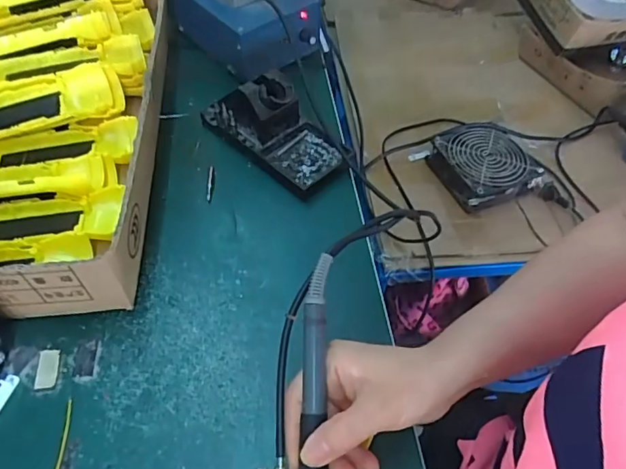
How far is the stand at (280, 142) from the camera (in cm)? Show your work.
Opposite edges: (234, 89), (318, 185)
Physical size ~ 12.6 cm
Size in pixels = sqrt((318 - 234)**2 + (185 - 89)**2) = 128 px
Focal length ~ 510 px
Depth = focal length * physical size / size in pixels = 510 * 12.6 / 128 = 50.2 cm
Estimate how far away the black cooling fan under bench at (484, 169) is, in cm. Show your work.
Opposite edges: (455, 128), (512, 199)
Physical size ~ 13.0 cm
Size in pixels = sqrt((512 - 455)**2 + (199 - 128)**2) = 91 px
Depth = focal length * physical size / size in pixels = 510 * 13.0 / 91 = 72.9 cm
